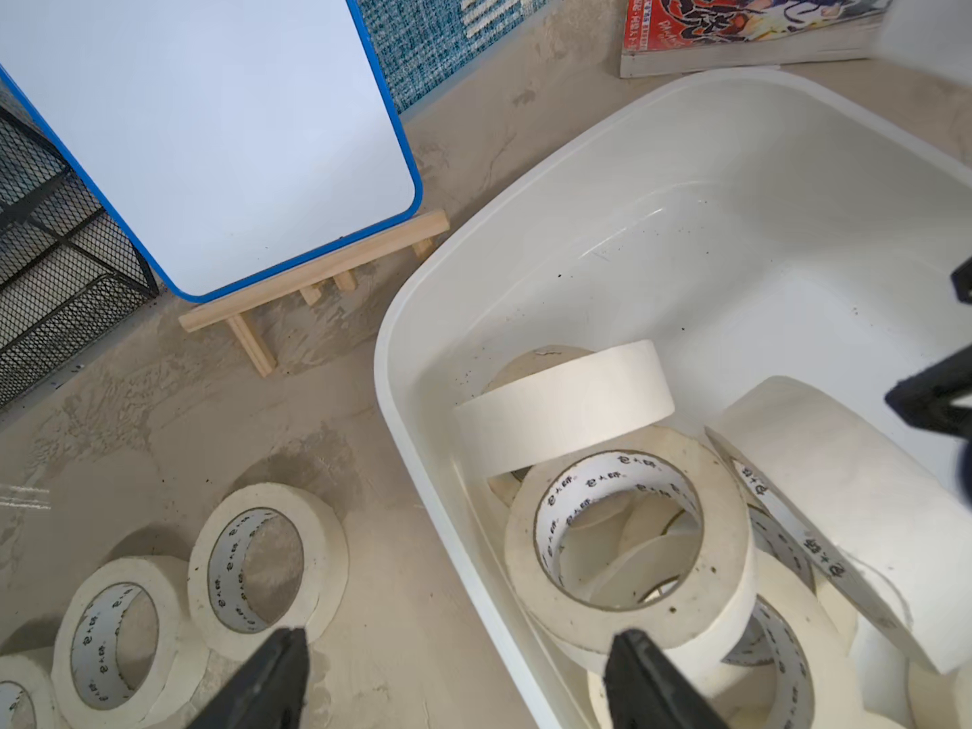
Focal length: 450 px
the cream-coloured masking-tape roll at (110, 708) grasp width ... 0.114 m
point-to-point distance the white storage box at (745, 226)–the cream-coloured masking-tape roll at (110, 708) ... 0.574 m
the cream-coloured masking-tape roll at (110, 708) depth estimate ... 0.330 m
